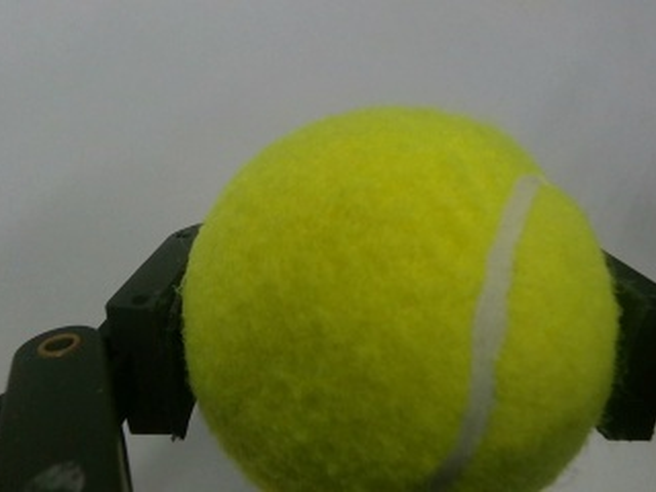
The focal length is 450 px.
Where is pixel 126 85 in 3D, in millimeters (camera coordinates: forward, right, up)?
(176, -80, 64)

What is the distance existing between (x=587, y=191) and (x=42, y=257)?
9.43 inches

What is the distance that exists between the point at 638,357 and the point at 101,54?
0.201 meters

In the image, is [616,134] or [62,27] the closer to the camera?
[62,27]

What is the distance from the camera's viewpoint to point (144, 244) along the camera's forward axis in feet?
0.511

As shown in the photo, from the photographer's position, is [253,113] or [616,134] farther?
[616,134]

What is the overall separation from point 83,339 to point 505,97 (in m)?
0.226

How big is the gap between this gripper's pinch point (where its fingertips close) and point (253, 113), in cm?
10.3

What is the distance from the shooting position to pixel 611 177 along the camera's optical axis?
23.0 cm

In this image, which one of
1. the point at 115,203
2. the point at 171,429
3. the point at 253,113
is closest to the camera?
the point at 171,429

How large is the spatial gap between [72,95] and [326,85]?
0.104 m

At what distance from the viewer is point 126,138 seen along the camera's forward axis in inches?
6.60

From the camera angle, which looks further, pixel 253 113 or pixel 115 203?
pixel 253 113

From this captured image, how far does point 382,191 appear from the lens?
0.042 meters

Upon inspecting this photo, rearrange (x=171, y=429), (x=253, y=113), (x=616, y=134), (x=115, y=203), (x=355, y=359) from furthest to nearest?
(x=616, y=134), (x=253, y=113), (x=115, y=203), (x=171, y=429), (x=355, y=359)

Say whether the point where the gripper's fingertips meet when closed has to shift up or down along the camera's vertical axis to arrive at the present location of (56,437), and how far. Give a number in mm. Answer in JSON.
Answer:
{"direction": "down", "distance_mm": 20}

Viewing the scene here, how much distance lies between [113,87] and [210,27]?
0.052 m

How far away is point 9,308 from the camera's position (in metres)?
0.138

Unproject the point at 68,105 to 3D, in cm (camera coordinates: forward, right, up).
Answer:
(16.6, -9.8, 5.3)

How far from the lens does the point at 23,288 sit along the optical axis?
0.141 meters

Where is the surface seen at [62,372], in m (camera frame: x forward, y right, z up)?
(0.062, -0.038, -0.018)

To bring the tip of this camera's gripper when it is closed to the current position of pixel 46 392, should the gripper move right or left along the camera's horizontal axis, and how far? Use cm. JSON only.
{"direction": "left", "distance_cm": 4.6}

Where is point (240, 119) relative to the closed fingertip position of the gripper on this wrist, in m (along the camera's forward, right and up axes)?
(0.072, -0.045, 0.054)

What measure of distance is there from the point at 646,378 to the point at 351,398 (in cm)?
6.1

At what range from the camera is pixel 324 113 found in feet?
0.645

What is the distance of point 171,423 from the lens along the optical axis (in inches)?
2.91

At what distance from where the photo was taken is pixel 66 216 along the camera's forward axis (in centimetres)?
15.2
